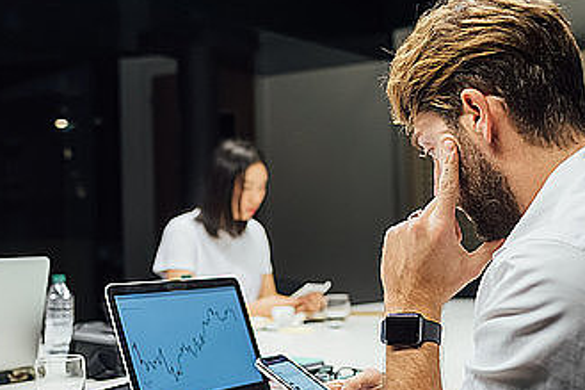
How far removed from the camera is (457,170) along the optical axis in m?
1.42

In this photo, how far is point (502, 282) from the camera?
1.08 meters

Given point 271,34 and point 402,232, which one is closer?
point 402,232

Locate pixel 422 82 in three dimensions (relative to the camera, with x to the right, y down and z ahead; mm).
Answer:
(195, -168, 1428)

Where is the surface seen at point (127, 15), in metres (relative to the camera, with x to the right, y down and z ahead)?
(-0.93, -1.01, 5.27)

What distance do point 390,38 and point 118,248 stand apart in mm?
2491

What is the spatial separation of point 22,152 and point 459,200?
3.82 m

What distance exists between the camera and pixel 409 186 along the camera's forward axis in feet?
20.3

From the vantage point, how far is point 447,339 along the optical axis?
9.39ft

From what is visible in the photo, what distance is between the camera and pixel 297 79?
6.41 metres

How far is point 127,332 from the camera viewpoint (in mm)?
1712

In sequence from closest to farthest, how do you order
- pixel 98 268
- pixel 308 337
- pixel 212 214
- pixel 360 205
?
pixel 308 337
pixel 212 214
pixel 98 268
pixel 360 205

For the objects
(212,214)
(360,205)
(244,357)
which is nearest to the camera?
(244,357)

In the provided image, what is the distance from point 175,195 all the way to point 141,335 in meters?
3.91

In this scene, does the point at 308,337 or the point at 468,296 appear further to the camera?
the point at 468,296

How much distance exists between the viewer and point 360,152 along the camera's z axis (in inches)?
251

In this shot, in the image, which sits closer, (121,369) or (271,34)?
(121,369)

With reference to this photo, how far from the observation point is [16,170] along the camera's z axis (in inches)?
190

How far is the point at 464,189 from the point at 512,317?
41 cm

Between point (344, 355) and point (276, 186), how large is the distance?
4028 mm

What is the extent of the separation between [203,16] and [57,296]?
3.01 meters

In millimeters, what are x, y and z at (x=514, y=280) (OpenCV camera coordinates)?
(250, 96, 1062)

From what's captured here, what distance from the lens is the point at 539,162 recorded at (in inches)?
52.8
